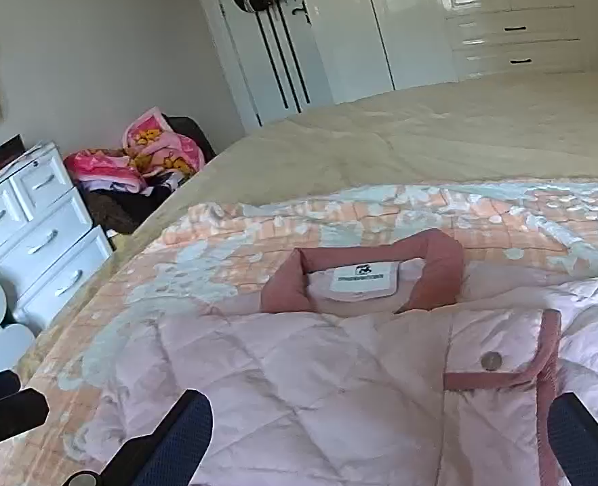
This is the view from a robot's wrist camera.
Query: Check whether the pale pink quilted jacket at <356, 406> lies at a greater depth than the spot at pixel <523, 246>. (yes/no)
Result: no
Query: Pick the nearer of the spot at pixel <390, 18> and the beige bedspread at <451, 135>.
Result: the beige bedspread at <451, 135>
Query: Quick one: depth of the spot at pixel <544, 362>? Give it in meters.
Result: 0.221 m
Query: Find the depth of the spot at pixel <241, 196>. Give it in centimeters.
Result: 96.0 cm
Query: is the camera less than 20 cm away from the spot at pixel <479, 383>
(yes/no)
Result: no
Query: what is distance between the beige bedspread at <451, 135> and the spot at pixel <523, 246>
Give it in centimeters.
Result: 51.8 cm
